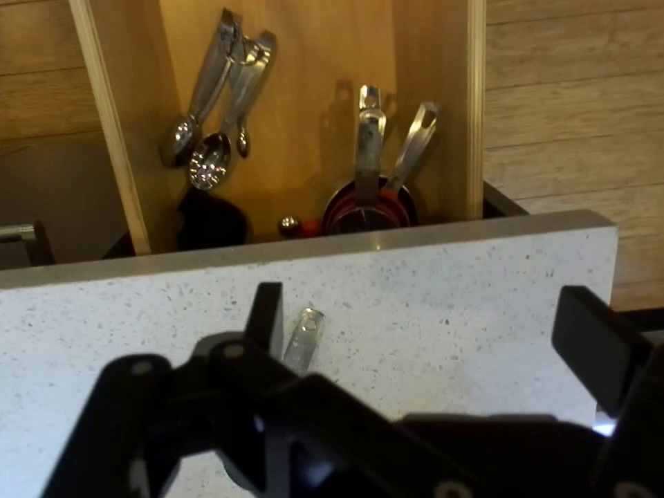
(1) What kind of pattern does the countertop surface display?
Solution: The countertop surface is covered with small, darker speckles.
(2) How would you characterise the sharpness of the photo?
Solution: Somewhat soft and slightly blurry.
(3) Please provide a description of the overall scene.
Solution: The photo looks down on an open wooden drawer holding metal spoons and other handled utensils, beside a pale countertop. Black gripper parts extend across the lower portion of the view, and a shiny metallic object is partly visible on the countertop behind them. A wooden floor can be seen around the drawer.
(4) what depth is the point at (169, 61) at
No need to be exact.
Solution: 42 cm from the camera.
